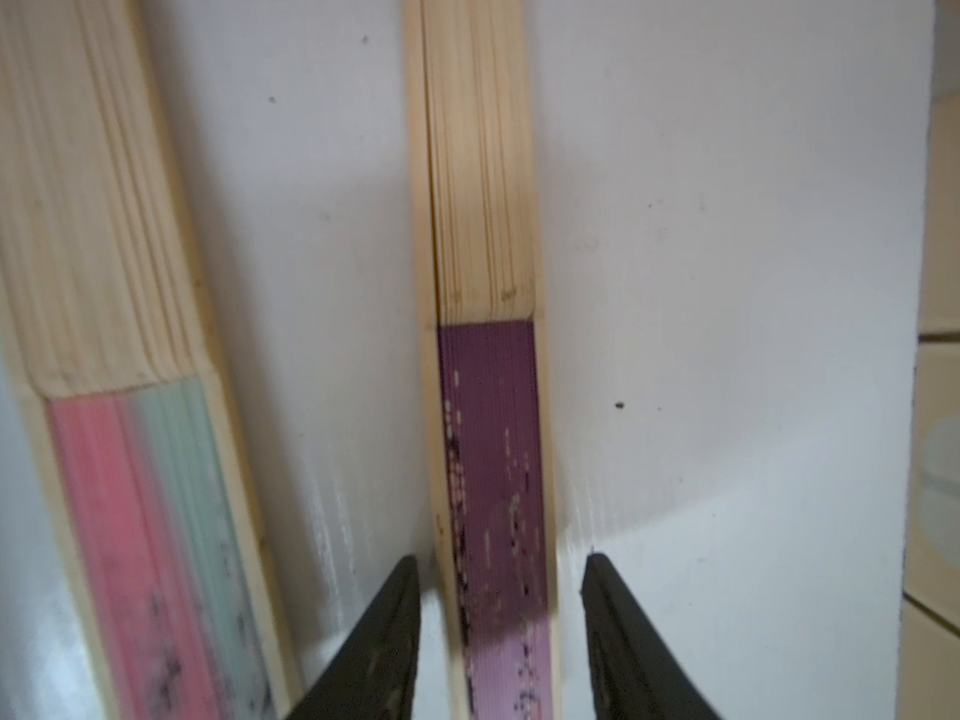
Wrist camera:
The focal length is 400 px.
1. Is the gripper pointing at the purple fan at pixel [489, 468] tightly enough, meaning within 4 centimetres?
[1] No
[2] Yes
[2]
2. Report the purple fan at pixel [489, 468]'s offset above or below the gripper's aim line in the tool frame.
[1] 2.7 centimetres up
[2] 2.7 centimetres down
[1]
